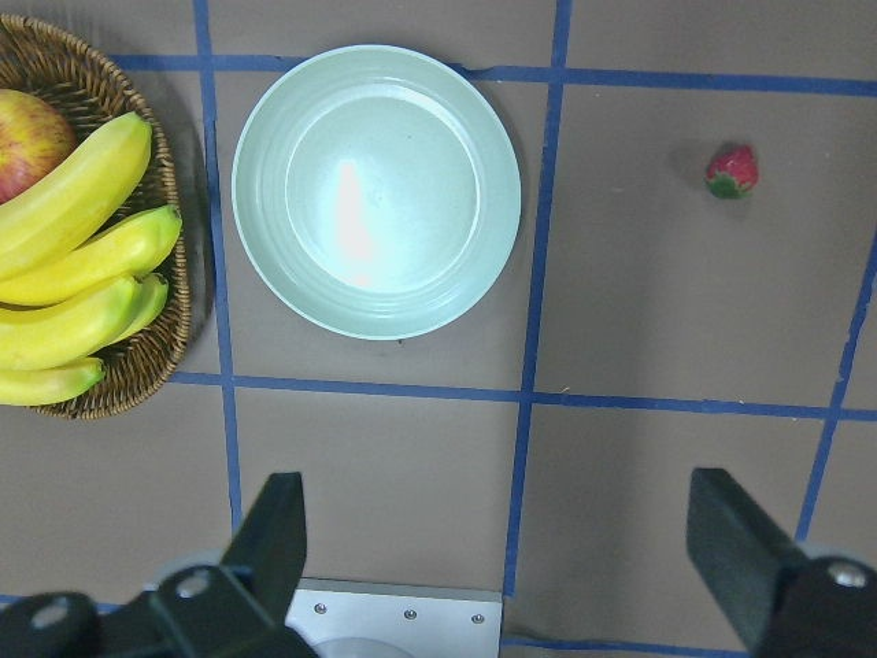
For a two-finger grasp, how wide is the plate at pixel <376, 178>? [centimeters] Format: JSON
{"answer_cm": 19.5}

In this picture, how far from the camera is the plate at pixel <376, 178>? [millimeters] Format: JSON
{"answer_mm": 447}

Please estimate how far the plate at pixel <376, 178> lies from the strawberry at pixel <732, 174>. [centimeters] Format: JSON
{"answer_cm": 23.7}

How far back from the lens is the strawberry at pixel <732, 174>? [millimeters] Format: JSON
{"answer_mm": 415}

